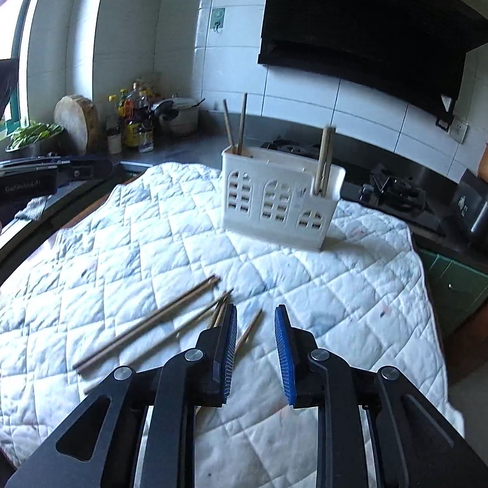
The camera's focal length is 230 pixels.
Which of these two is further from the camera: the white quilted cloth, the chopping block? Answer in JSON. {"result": "chopping block"}
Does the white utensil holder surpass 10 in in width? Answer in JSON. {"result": false}
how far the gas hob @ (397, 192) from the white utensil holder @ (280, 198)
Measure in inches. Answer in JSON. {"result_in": 24.6}
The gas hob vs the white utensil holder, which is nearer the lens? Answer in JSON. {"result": "white utensil holder"}
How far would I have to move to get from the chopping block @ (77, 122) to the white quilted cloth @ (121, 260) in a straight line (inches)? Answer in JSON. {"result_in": 28.0}
